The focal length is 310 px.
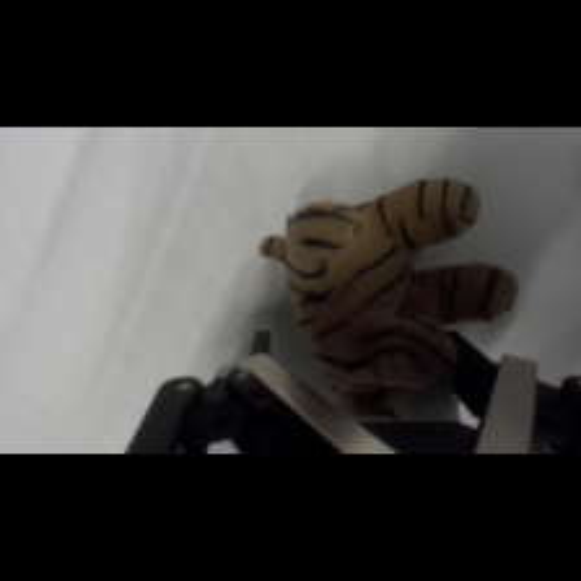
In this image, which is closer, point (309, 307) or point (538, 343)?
point (309, 307)

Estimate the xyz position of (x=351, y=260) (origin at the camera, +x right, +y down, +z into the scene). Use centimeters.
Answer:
(2.4, -1.4, 12.8)

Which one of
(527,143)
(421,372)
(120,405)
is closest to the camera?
(421,372)

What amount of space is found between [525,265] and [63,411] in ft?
0.95

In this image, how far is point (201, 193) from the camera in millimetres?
174

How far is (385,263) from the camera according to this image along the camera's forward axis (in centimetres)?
13.2

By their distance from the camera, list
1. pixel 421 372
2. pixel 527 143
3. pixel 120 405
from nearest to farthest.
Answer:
pixel 421 372 < pixel 527 143 < pixel 120 405

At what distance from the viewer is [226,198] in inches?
6.85

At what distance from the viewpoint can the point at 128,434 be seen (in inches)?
7.97

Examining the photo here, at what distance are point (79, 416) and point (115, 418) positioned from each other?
0.080ft

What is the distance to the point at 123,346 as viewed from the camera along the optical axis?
193 mm

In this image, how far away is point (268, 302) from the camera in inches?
7.16

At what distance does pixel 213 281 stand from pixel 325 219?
8.3 cm

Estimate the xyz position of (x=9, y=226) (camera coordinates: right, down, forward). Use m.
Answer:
(-0.167, -0.040, 0.185)

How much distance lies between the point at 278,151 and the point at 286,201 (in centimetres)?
2.6

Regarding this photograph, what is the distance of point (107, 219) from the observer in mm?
181

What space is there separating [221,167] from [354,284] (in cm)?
10.1

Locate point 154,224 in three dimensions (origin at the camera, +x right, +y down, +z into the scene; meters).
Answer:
(-0.078, -0.040, 0.179)

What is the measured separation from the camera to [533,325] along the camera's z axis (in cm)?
17.3

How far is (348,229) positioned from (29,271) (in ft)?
0.63

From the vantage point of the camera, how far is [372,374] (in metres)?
0.13

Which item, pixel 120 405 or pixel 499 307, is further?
pixel 120 405
